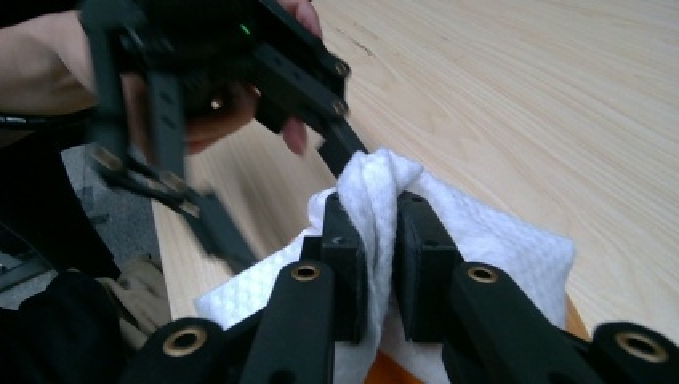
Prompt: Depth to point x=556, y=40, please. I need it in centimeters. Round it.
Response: Roughly 36 centimeters from the viewpoint.

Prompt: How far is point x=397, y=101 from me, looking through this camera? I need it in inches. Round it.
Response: Approximately 13 inches.

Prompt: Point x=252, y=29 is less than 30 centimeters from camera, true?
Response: yes

